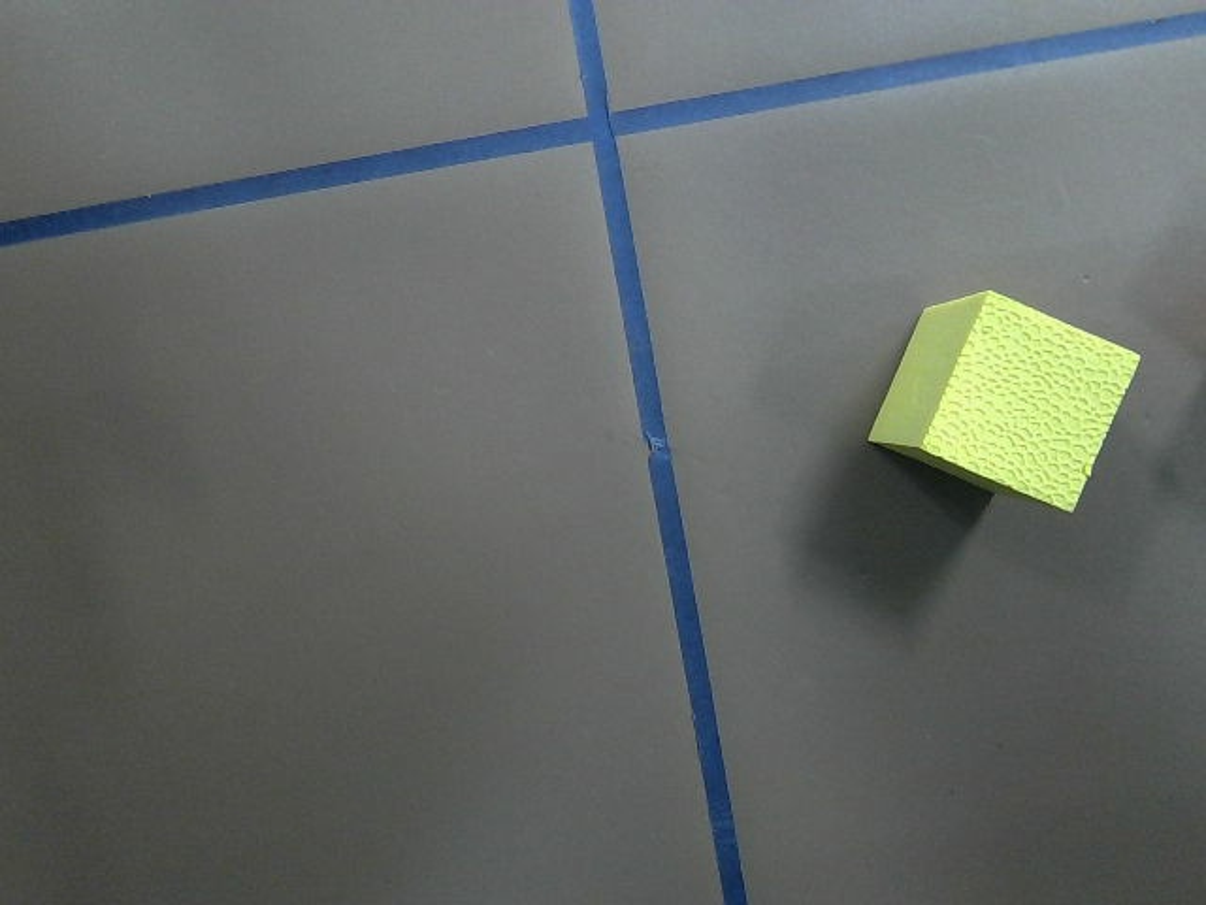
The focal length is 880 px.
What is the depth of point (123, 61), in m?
0.359
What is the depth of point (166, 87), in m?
0.359
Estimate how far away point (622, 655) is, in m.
0.373
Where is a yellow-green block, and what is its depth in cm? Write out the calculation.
Position in the image: (1007, 394)
Opposite edges: (906, 355), (1103, 439)
Size in pixels = √((1103 − 906)² + (439 − 355)²) = 214 px
True size ≈ 8.0 cm
Depth = focal length × true size ÷ size in pixels = 880 × 8.0 ÷ 214 = 32.9 cm
